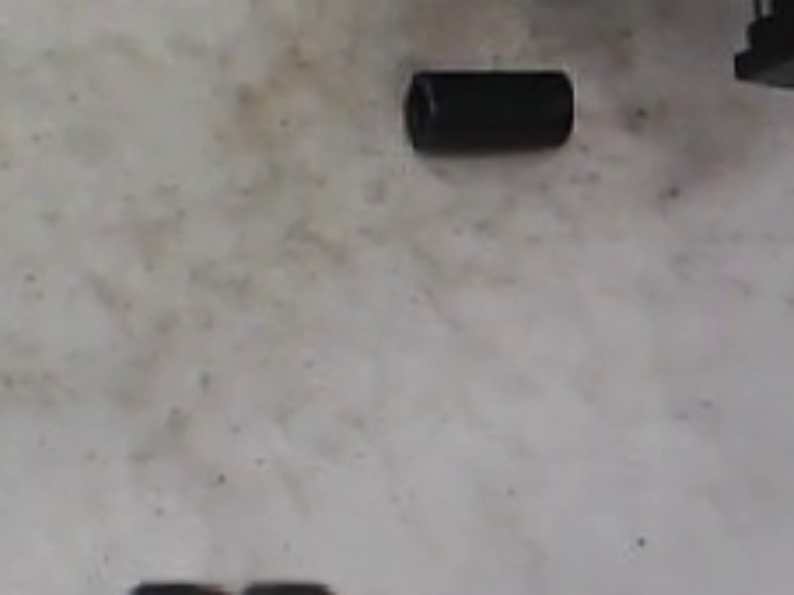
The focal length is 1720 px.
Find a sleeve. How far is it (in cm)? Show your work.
Location: (484, 110)
Opposite edges: (403, 113), (571, 113)
Apparent size = 571 − 403 = 168 px
True size ≈ 3.7 cm
Depth = focal length × true size ÷ apparent size = 1720 × 3.7 ÷ 168 = 37.9 cm
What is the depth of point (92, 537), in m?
0.326
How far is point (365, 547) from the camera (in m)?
0.334
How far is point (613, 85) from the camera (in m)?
0.406
